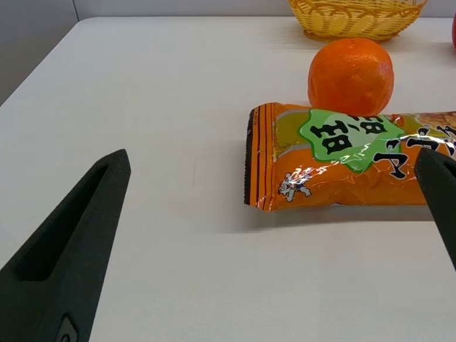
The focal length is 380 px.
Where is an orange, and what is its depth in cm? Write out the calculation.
Location: (350, 76)
Opposite edges: (308, 76), (393, 76)
Span in pixels = 393 - 308 = 85 px
True span ~ 7.2 cm
Depth = focal length * true span / span in pixels = 380 * 7.2 / 85 = 32.2 cm
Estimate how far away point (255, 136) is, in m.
0.299
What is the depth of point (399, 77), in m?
0.442
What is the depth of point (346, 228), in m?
0.265
